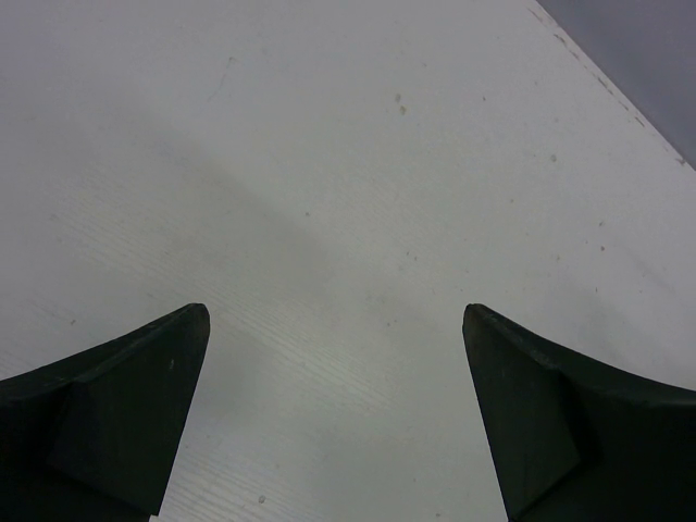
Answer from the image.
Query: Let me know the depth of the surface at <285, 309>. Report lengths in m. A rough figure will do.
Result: The range from the camera to the surface at <285, 309> is 0.29 m.
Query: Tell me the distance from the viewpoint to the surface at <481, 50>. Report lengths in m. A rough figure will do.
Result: The estimated depth of the surface at <481, 50> from the camera is 0.41 m.
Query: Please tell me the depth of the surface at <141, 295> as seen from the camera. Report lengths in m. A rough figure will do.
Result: The estimated depth of the surface at <141, 295> from the camera is 0.25 m.
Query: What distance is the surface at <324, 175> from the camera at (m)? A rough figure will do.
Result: From the viewpoint of this photo, the surface at <324, 175> is 0.32 m away.
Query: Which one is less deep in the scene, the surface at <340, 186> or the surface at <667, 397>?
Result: Of the surface at <340, 186> and the surface at <667, 397>, the one in front from the camera's view is the surface at <667, 397>.
